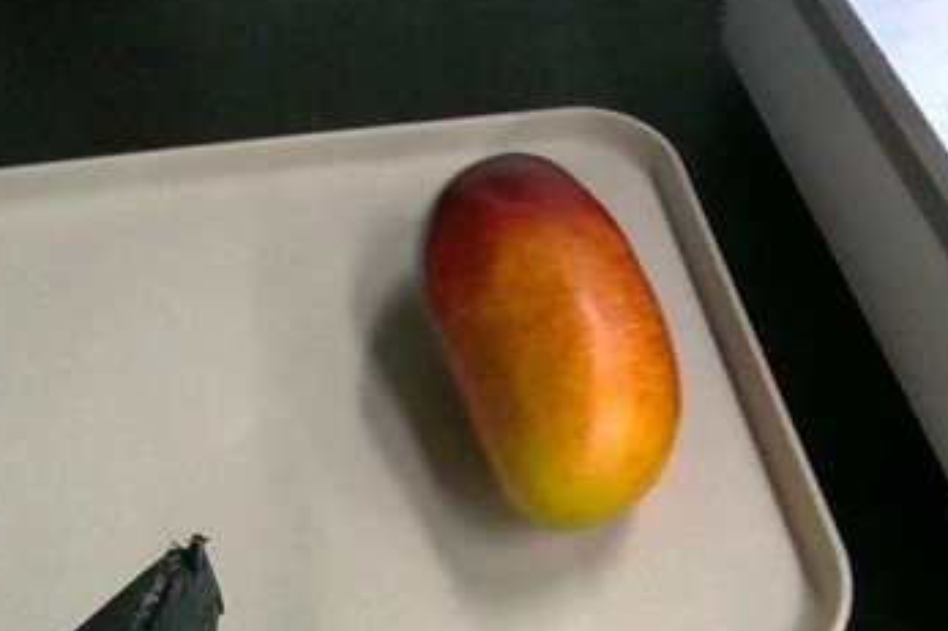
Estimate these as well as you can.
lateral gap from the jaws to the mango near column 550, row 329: 1.0 centimeters left
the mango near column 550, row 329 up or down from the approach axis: down
